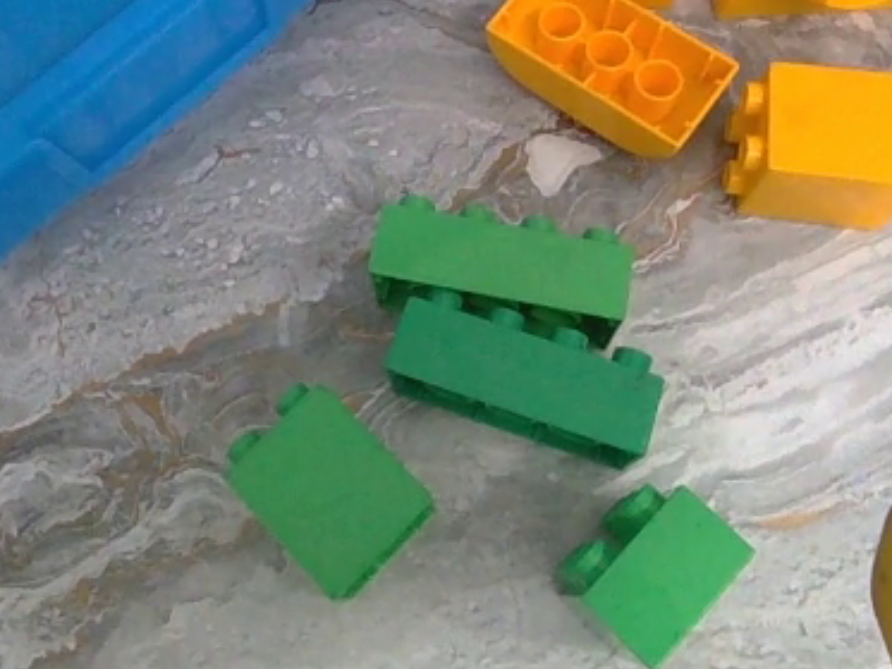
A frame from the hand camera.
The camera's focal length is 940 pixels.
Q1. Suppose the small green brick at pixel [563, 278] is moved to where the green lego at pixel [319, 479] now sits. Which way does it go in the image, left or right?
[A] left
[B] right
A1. [A]

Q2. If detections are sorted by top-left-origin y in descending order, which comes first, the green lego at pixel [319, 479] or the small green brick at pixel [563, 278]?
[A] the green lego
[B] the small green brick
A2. [A]

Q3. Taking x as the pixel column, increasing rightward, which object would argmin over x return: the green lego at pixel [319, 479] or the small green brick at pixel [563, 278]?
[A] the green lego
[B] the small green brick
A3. [A]

